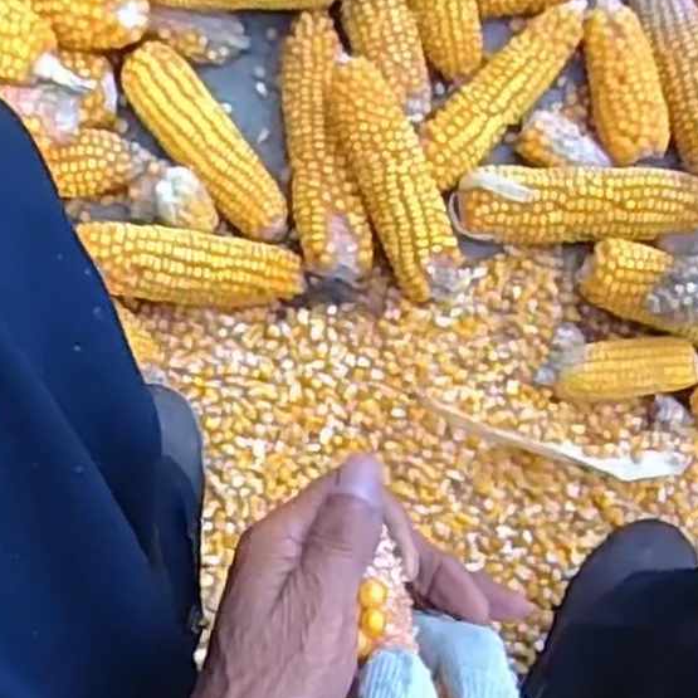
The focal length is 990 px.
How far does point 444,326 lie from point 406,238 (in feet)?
0.231

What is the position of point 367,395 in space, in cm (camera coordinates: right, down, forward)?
(1.3, 3.3, 68.5)

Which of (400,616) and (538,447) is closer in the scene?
(400,616)

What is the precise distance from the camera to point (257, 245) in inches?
26.65

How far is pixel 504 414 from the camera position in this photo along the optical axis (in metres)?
0.680

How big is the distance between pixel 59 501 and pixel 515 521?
0.426 meters

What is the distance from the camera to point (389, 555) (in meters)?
0.315

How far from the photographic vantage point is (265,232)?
2.270 ft

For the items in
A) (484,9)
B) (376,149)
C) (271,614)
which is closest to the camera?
(271,614)

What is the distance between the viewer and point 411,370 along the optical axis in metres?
0.685

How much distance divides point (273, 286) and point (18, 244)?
39.9cm

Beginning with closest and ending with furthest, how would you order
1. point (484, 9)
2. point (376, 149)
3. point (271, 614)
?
point (271, 614), point (376, 149), point (484, 9)

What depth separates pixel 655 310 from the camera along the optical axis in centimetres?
63.5

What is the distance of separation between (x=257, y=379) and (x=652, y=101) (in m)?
0.335

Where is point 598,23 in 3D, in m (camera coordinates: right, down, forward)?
(0.175, -0.226, 0.730)

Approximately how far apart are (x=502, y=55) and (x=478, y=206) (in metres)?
0.112

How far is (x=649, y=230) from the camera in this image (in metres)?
0.693

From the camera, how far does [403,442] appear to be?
0.677 metres

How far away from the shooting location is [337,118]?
66.4cm

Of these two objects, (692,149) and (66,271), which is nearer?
(66,271)

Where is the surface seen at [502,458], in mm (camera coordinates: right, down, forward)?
(107, 76, 685)

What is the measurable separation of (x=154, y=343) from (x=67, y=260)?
0.382m

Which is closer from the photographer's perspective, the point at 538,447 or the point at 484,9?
the point at 538,447
